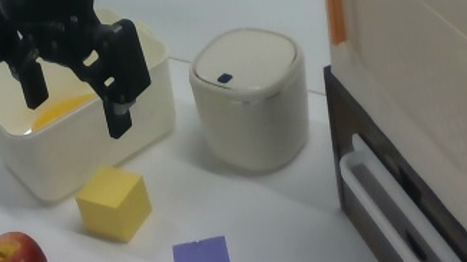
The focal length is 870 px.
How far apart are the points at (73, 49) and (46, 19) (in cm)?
4.1
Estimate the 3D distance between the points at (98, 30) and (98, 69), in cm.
3.6
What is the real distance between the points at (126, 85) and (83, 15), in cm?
6.0
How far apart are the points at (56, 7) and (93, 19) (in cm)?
3.7
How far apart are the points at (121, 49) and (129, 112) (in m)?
0.070
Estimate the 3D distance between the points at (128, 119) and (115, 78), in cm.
5.1
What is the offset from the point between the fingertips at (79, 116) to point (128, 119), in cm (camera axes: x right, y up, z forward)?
4.0, 0.2, -4.3
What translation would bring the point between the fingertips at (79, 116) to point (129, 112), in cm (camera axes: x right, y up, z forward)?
4.1, 0.7, -4.4
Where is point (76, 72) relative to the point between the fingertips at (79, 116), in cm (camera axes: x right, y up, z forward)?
0.1, 3.9, -6.2
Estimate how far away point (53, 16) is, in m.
0.626
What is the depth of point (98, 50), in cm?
67.8
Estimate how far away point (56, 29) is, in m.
0.656
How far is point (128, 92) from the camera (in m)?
0.642
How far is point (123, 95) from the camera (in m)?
0.646
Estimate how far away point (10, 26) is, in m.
0.720
